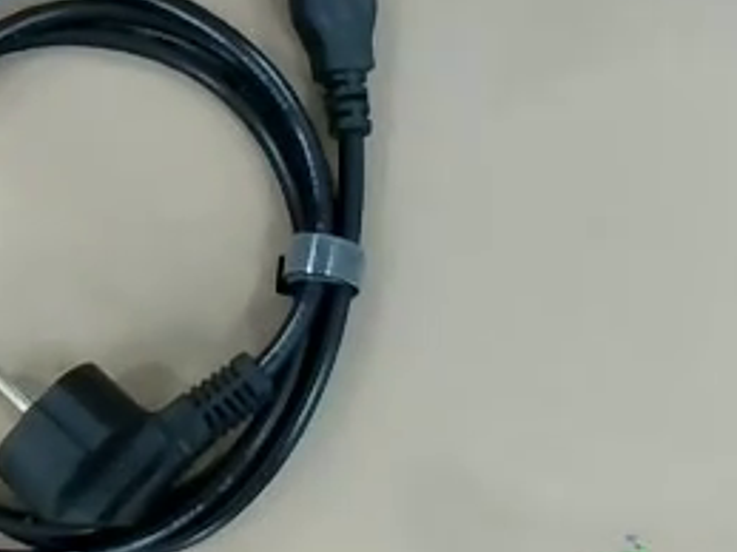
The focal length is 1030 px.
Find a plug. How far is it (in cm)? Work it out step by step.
Location: (334, 1)
Endpoints: (297, 28), (374, 19)
Size in pixels = √((374 − 297)² + (28 − 19)²) = 78 px
Real size ≈ 2.0 cm
Depth = focal length × real size / size in pixels = 1030 × 2.0 / 78 = 26.4 cm
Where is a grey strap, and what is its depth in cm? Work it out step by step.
Location: (334, 260)
Endpoints: (286, 258), (362, 264)
Size in pixels = √((362 − 286)² + (264 − 258)²) = 76 px
Real size ≈ 1.9 cm
Depth = focal length × real size / size in pixels = 1030 × 1.9 / 76 = 25.8 cm
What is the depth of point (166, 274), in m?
0.27
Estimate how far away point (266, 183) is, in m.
0.28
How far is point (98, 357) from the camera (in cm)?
27.0
